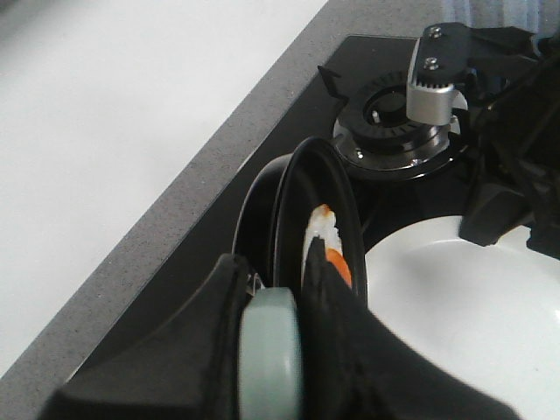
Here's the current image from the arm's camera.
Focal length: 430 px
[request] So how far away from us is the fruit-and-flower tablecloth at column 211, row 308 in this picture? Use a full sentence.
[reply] This image doesn't seem to have a fruit-and-flower tablecloth in it.
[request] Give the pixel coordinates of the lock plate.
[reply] This photo doesn't show any lock plate.
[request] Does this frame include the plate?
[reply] Yes.
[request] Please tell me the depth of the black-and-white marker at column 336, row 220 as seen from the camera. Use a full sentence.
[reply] I don't see a black-and-white marker.
